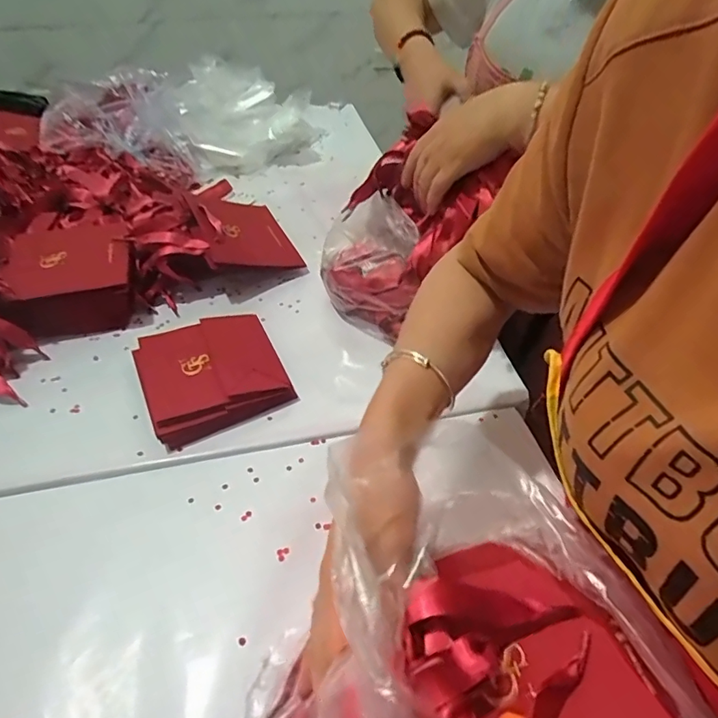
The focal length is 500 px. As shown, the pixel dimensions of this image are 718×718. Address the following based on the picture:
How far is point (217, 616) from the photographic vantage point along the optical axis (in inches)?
15.29

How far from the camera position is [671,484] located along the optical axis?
168mm

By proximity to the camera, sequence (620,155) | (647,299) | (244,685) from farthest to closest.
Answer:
(244,685), (620,155), (647,299)

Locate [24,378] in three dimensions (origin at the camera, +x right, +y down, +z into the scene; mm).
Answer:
(-377, 22, 559)

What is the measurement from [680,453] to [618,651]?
0.15m

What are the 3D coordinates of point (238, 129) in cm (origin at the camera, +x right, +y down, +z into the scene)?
(-23.8, -45.3, 98.1)

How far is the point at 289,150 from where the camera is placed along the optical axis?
102.5cm

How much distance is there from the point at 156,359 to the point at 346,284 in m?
0.23

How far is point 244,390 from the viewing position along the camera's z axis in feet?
1.66

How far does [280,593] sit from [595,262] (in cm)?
33.6

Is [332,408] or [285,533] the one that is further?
[332,408]

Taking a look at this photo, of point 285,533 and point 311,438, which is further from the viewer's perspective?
point 311,438

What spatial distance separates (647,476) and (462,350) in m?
0.18

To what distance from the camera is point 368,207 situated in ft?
2.00

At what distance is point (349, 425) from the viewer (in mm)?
521

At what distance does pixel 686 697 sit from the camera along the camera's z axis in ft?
0.71

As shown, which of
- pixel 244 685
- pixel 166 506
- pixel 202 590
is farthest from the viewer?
pixel 166 506

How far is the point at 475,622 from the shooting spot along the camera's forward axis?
0.25 metres

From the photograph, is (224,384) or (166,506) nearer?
(166,506)

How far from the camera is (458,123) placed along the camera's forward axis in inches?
18.80

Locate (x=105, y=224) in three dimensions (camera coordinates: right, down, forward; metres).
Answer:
(-0.353, -0.186, 0.689)

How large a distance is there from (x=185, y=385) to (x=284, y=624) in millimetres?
260

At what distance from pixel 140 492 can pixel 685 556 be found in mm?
443
